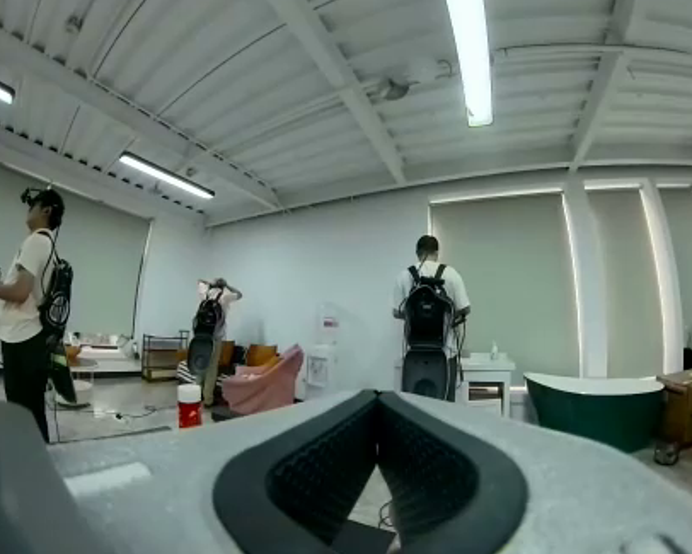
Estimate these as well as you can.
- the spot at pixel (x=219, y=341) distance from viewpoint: 2986 mm
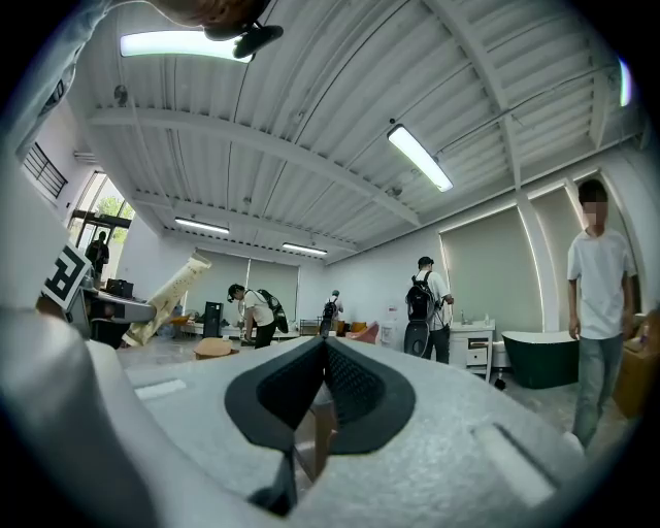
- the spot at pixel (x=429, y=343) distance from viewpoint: 1609 mm
